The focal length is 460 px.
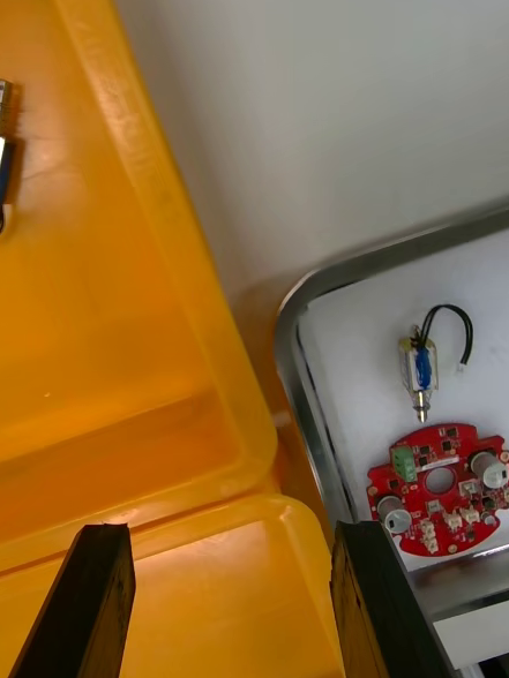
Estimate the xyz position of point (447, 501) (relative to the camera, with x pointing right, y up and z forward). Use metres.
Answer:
(0.120, -0.101, 0.290)

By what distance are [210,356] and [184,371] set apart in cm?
7.7

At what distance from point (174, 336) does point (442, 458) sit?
0.588 ft

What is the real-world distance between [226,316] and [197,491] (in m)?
0.082

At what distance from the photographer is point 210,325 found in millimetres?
173

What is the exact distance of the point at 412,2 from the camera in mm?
199

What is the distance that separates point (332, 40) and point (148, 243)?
4.99 inches

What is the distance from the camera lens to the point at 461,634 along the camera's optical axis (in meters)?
0.361

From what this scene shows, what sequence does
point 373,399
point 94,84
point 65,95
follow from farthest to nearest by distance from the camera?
1. point 373,399
2. point 65,95
3. point 94,84

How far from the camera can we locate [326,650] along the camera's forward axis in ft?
1.139

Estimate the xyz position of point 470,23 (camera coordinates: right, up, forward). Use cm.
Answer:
(9.9, 14.5, 20.5)

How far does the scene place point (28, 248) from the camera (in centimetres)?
21.7

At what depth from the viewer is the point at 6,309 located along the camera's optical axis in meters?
0.227

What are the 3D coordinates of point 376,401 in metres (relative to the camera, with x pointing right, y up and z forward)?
(0.071, -0.037, 0.269)

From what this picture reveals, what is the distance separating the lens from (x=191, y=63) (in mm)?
198

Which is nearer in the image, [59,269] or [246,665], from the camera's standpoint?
[59,269]

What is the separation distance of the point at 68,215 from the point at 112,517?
142 mm

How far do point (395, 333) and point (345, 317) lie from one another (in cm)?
3.1

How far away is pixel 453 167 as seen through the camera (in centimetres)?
22.8

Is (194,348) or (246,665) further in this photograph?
(246,665)

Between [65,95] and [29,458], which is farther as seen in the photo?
[29,458]

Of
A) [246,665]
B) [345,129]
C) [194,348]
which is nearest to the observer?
[345,129]

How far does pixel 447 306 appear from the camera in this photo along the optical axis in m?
0.250
